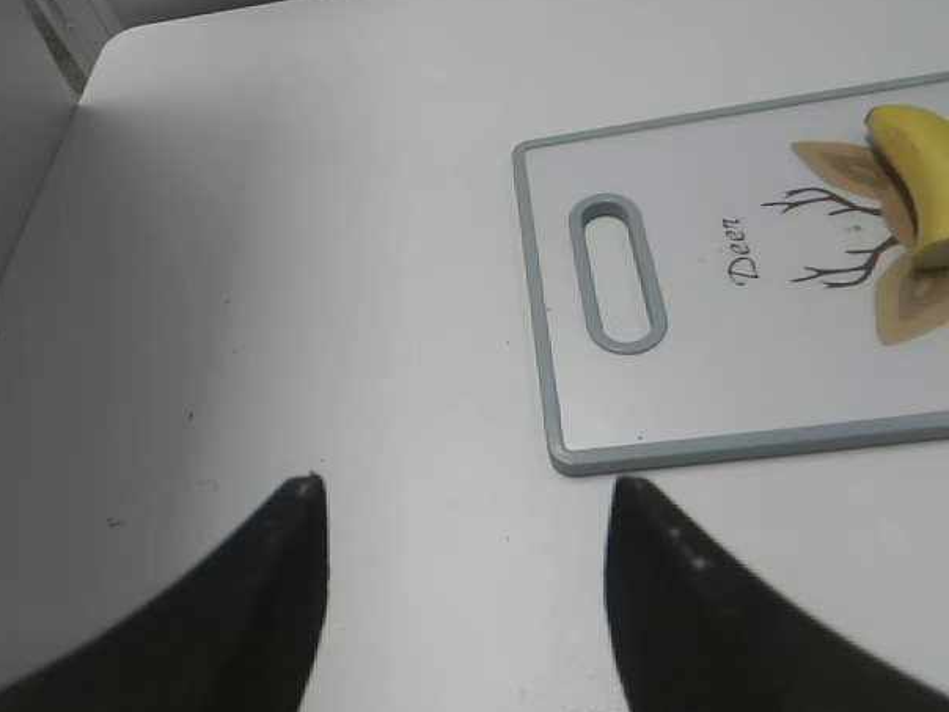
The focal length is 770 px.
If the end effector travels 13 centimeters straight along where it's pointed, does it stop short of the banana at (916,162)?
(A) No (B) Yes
B
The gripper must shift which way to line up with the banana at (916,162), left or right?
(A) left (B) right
B
